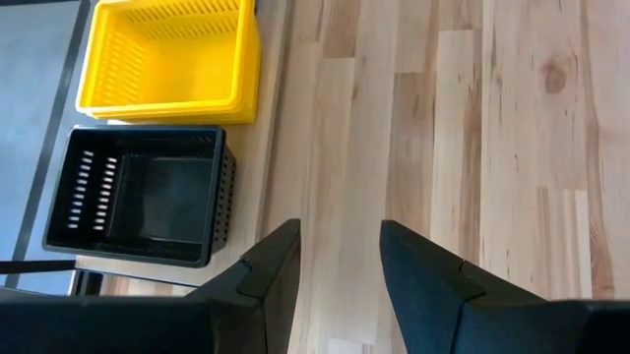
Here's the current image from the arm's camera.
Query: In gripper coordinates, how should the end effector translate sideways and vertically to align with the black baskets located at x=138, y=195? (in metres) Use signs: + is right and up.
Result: -0.198, -0.072
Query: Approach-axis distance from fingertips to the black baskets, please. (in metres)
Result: 0.208
